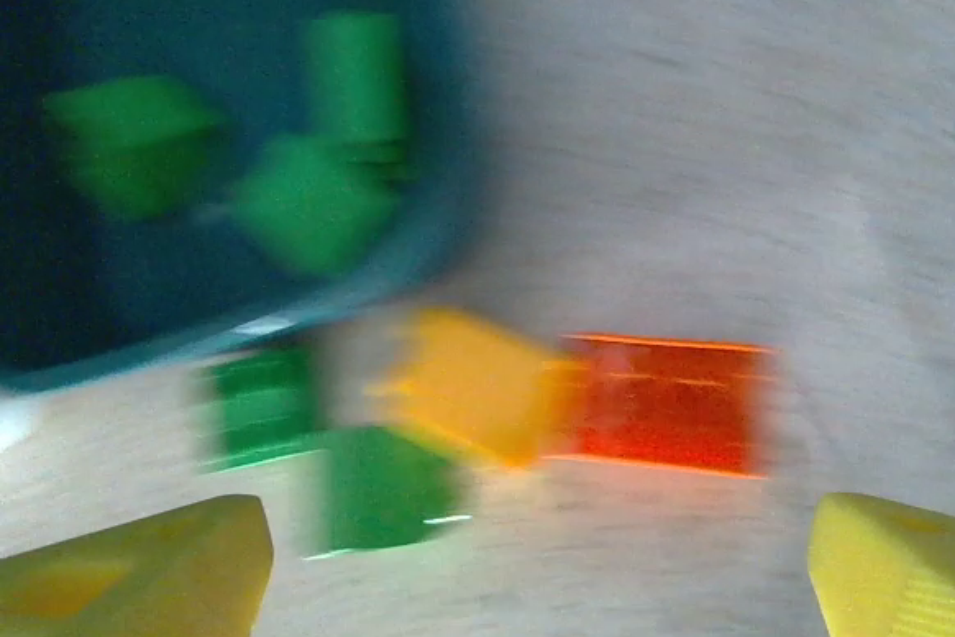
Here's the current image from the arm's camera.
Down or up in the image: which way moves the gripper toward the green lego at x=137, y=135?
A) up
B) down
A
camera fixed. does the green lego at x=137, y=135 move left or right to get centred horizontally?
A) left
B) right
B
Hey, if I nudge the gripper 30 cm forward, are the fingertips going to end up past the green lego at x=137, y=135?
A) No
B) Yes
B
